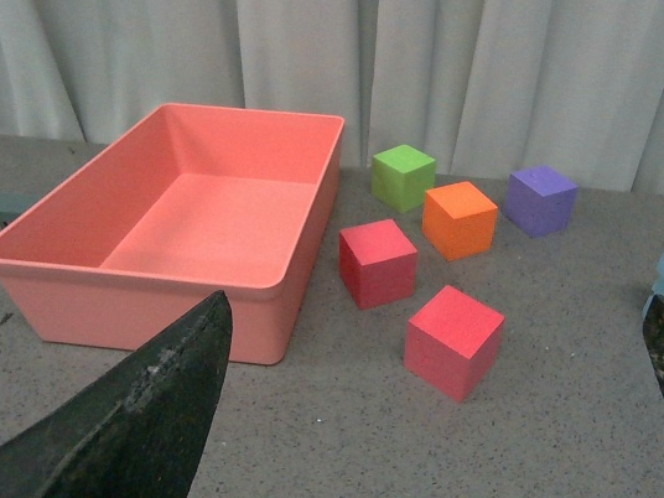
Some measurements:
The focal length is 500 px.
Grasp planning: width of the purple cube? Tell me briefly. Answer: Somewhere near 0.079 metres.
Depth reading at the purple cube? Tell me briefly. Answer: 0.576 metres or so.
